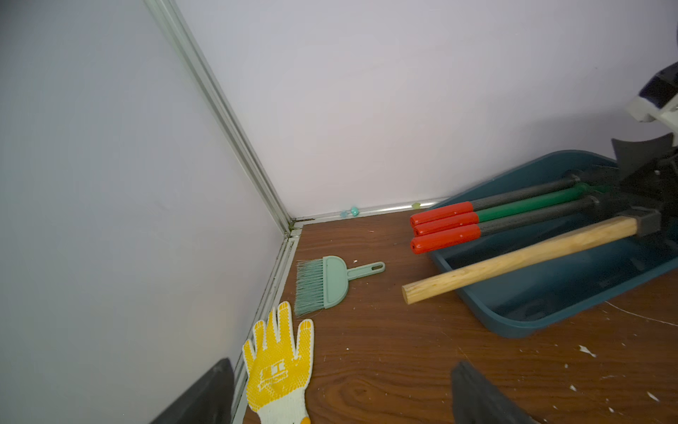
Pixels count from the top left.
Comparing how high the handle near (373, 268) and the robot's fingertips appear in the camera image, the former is higher.
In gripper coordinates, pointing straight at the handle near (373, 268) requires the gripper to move down.
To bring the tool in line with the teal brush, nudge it left.
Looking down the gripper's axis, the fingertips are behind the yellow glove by 202 mm.
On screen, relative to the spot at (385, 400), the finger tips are higher.
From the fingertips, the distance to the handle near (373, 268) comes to 402 mm.
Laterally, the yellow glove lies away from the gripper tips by 102 mm left.
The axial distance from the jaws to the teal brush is 345 mm.
